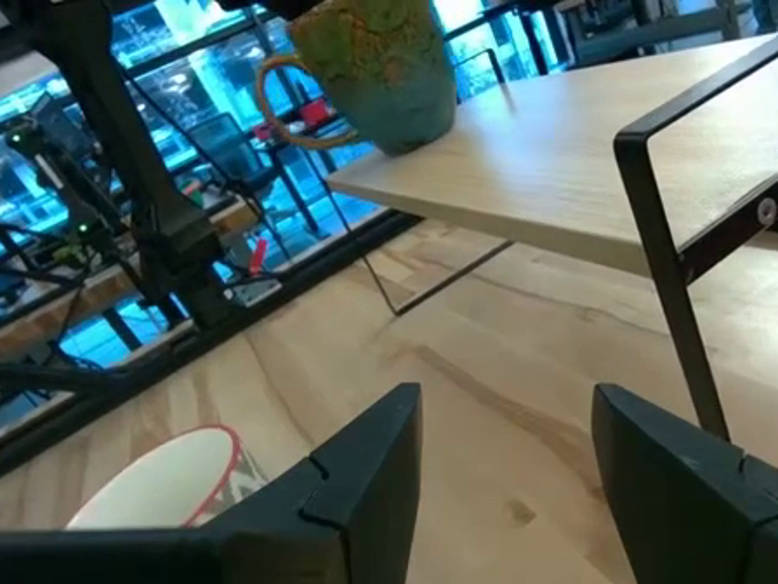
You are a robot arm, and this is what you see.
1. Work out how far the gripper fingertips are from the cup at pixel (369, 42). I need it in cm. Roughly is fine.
32 cm.
